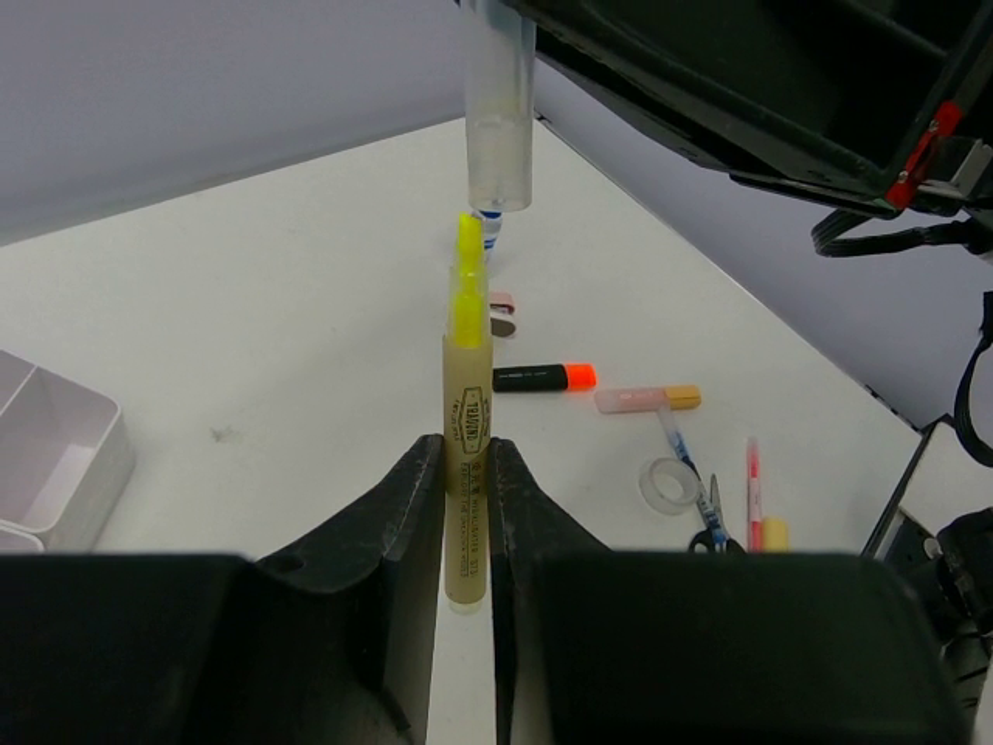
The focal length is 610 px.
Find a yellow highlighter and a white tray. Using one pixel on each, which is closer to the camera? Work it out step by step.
Yellow highlighter: pixel (467, 345), depth ≈ 12.5 cm
White tray: pixel (67, 458), depth ≈ 42.2 cm
Comparison: 12.5 < 42.2
Closer to the camera: yellow highlighter
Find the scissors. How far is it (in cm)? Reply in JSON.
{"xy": [711, 539], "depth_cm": 53.5}
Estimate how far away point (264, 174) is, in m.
0.650
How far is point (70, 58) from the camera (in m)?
0.471
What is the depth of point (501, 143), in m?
0.105
